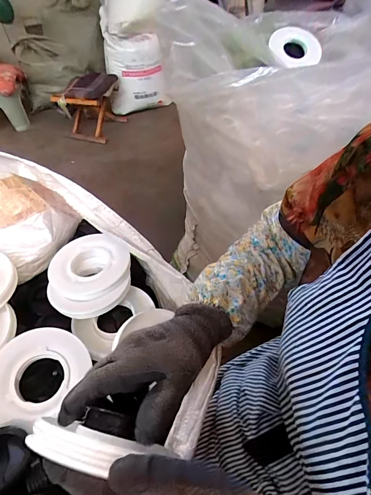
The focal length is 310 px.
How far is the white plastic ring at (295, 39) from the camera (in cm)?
76.5
